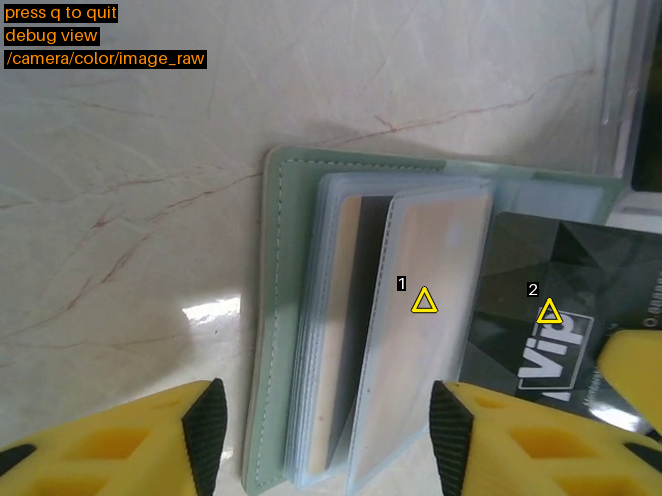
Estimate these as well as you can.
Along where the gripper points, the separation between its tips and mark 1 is 0.031 m.
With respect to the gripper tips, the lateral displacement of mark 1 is 0.028 m right.
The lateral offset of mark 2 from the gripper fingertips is 0.069 m right.
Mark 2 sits 0.127 m from the camera.
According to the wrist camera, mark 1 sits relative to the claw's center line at 0.008 m up.
